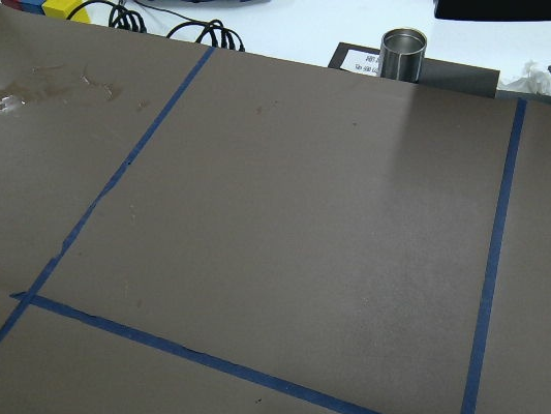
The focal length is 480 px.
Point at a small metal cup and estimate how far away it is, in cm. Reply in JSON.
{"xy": [403, 43], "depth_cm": 60.6}
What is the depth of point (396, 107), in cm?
56.5
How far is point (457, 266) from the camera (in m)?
0.446
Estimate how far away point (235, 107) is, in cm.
57.9
